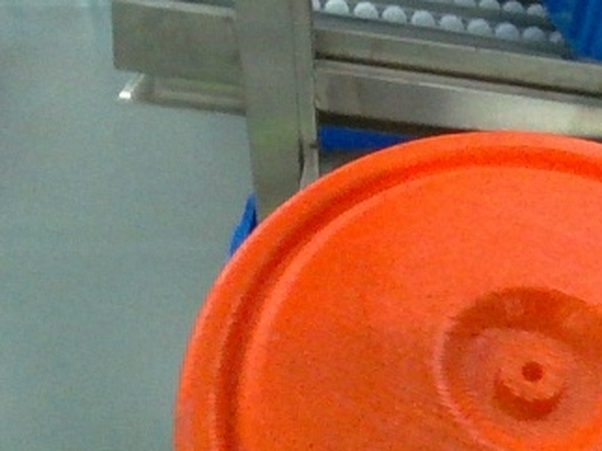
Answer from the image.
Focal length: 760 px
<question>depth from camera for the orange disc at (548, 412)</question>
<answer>Maybe 6.6 centimeters.</answer>
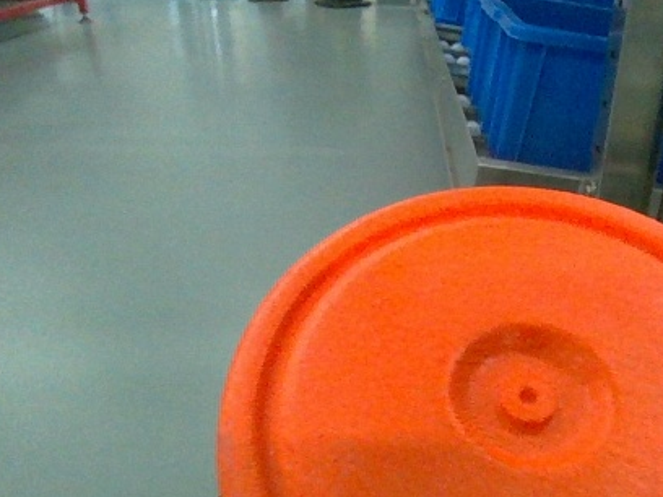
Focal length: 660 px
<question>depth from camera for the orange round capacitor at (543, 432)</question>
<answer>Maybe 6.7 centimeters.</answer>
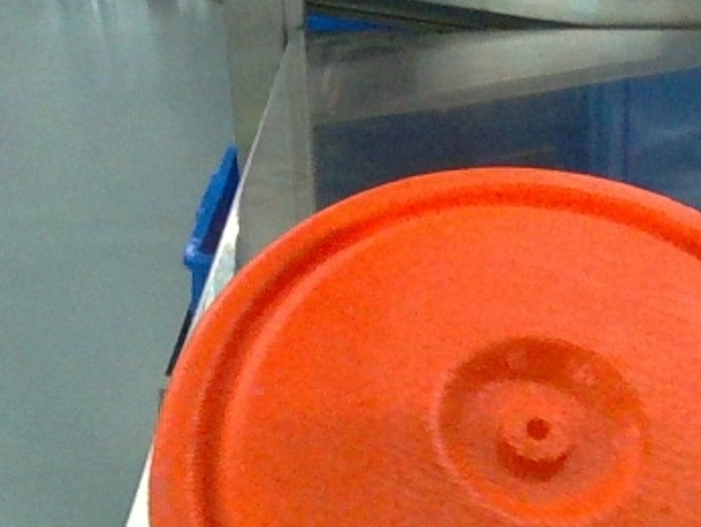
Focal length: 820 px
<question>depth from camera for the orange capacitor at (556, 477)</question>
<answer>Maybe 6.5 centimeters.</answer>
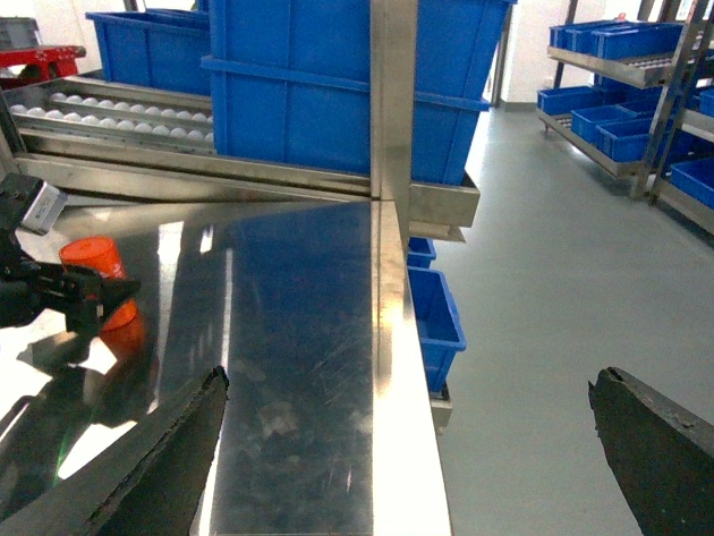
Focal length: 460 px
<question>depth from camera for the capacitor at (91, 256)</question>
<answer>Maybe 42.1 centimeters.</answer>
